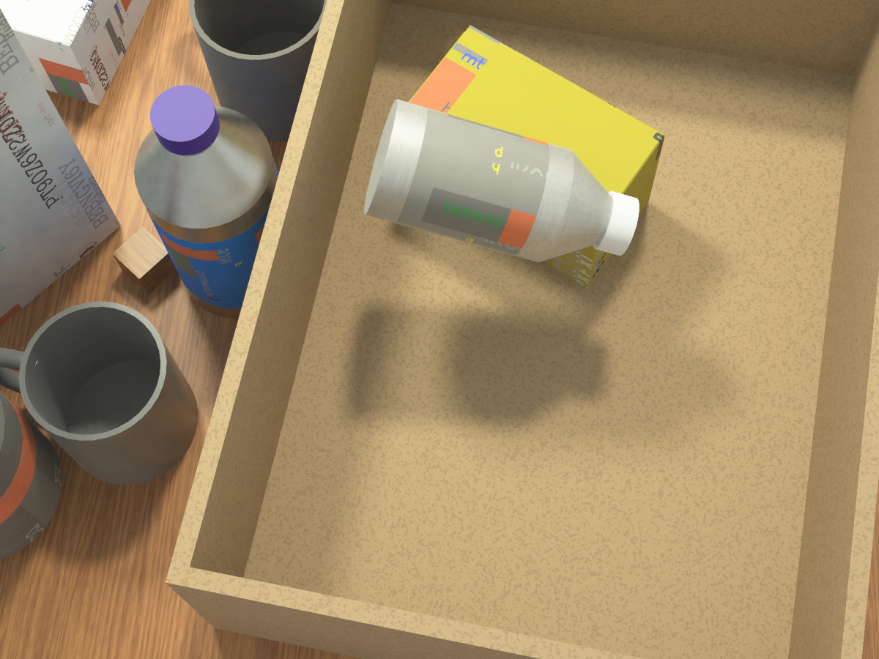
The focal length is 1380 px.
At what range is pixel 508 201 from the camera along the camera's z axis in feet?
2.142

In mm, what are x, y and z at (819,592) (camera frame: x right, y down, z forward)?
(180, 125, 652)

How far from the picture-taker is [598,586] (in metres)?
0.715

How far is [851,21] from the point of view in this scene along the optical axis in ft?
2.546

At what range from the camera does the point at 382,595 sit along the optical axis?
2.351ft

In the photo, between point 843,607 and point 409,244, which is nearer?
point 843,607

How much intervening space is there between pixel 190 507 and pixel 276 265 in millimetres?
127

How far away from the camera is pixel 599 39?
0.837m

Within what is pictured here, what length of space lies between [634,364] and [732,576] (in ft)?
0.413

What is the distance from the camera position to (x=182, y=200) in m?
0.662

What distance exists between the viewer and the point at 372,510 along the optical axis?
73.4 cm

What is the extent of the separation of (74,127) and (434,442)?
29.5 centimetres

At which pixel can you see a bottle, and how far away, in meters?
[206, 193], 0.660 meters

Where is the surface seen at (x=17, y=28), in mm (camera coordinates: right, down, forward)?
(-238, -170, 778)

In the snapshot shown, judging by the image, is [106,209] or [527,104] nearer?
[527,104]

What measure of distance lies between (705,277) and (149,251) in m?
0.313

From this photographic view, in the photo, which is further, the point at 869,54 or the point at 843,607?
the point at 869,54

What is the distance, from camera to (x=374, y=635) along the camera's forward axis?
0.623m
